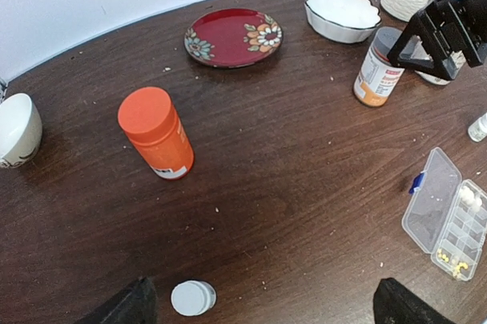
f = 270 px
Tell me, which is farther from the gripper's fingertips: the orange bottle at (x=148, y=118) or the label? the label
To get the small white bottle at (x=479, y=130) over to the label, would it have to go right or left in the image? left
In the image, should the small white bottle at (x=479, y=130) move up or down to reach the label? up
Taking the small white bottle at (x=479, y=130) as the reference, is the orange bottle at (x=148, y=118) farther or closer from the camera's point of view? closer
